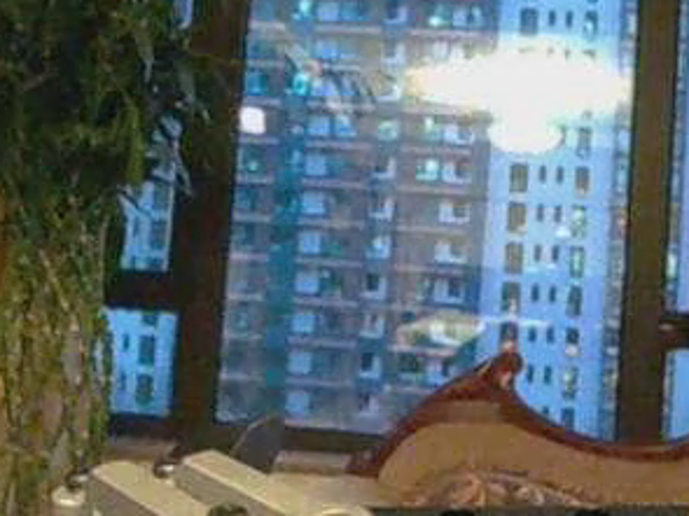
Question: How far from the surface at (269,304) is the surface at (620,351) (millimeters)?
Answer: roughly 1066 millimeters

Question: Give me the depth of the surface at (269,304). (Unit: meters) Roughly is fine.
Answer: Estimated at 2.85 meters.

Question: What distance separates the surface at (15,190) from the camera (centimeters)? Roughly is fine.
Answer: That's 196 centimeters.

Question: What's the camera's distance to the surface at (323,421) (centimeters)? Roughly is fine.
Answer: The camera is 283 centimeters from the surface at (323,421).

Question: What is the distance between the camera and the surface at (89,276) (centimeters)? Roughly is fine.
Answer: It's about 200 centimeters away.

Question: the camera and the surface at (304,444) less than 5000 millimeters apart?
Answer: yep

